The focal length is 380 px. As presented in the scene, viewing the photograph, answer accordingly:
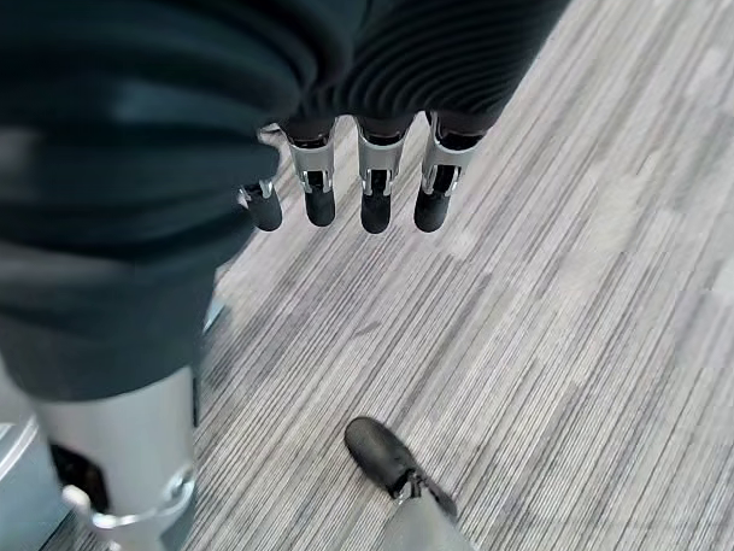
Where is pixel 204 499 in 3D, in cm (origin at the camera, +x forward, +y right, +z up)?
(52.2, -23.2, -32.1)

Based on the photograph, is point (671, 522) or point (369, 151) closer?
point (369, 151)

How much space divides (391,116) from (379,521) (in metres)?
0.54

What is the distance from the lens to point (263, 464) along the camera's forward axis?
52.8cm

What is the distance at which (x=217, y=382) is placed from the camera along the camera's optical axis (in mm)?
572

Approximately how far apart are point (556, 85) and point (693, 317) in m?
0.43

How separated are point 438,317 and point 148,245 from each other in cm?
55.2

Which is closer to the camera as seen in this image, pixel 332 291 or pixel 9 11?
pixel 9 11

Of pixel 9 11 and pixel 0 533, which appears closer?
pixel 9 11

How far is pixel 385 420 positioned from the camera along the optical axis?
535 mm

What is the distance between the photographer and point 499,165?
65.3 cm

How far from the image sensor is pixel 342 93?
0.325 feet

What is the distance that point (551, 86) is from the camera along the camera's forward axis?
27.24 inches

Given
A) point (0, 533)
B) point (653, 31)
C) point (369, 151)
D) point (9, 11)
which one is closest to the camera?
point (9, 11)

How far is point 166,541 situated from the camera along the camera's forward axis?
69 mm

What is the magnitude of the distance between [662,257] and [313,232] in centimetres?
52.8

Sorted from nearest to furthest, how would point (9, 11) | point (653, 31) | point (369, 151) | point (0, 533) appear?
point (9, 11) < point (369, 151) < point (0, 533) < point (653, 31)

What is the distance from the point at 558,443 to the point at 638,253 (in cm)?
30.4

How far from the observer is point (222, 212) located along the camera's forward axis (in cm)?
6.1

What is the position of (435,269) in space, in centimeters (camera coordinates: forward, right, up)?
(60.1, 10.8, 0.8)

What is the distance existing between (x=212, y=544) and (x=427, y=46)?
2.081ft

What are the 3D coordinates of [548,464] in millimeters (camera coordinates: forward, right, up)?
(513, 244, -255)

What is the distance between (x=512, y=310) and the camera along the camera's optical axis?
575 millimetres
